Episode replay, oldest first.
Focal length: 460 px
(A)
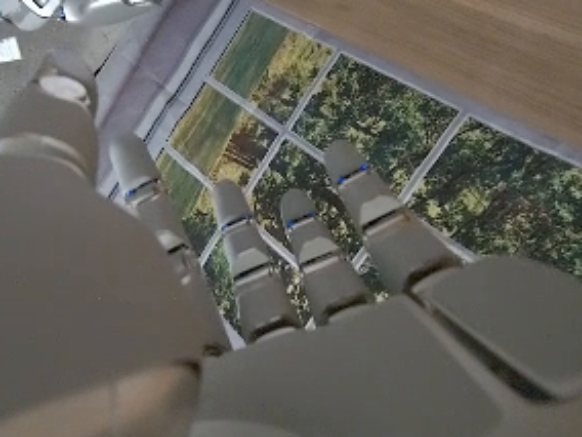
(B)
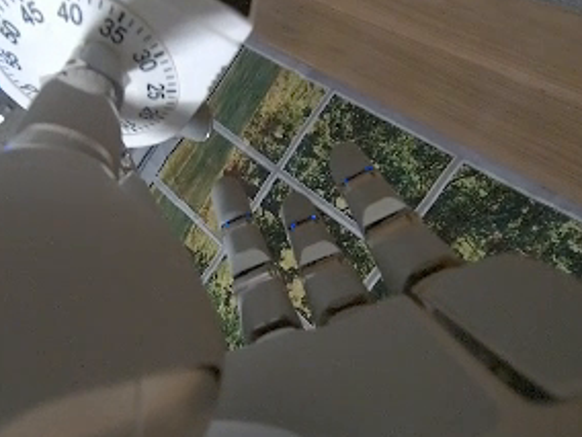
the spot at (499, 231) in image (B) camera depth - 0.528 metres
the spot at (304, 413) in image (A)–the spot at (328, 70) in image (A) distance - 0.650 metres
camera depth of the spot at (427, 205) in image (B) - 0.566 metres
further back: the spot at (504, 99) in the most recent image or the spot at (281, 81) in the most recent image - the spot at (281, 81) in the most recent image
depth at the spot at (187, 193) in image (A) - 0.728 metres
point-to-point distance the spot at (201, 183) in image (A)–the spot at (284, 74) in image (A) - 0.200 metres
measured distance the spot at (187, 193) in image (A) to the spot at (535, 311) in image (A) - 0.692 metres
